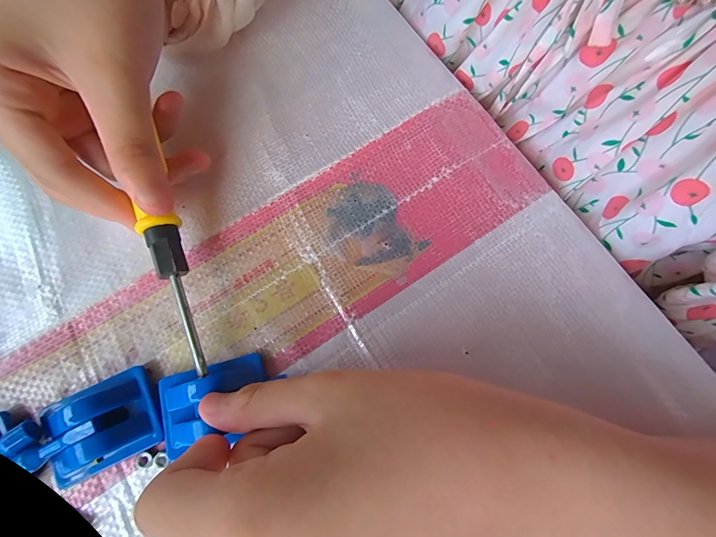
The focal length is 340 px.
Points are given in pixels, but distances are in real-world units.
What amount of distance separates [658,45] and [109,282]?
0.260m

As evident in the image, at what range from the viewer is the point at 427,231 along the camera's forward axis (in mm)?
173

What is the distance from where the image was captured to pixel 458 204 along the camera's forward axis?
176 mm

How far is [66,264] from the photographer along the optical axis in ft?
0.546

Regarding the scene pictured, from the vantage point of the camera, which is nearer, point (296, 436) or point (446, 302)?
point (296, 436)

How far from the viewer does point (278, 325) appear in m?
0.160

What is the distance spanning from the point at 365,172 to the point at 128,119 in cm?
10.3

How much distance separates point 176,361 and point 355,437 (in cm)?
10.2

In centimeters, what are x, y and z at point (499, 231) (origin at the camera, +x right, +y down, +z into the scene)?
(7.1, -1.8, 17.3)

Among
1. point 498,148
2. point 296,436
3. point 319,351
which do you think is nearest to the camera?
point 296,436

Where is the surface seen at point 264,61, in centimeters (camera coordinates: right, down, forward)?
(-5.4, -12.0, 19.9)

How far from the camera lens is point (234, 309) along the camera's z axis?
16.1 centimetres

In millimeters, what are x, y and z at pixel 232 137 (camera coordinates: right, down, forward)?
(-67, -70, 184)

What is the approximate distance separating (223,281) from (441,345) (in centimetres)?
10.7

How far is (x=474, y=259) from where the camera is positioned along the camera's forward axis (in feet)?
0.557

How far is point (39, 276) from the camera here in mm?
165

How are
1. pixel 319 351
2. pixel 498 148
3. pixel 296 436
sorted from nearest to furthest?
pixel 296 436 < pixel 319 351 < pixel 498 148

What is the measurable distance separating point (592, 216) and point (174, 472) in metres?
0.221

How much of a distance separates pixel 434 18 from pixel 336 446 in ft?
0.740

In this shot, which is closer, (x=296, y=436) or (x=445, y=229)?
(x=296, y=436)

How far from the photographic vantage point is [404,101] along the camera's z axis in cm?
18.9

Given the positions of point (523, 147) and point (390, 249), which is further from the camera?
point (523, 147)

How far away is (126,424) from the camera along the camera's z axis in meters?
0.141
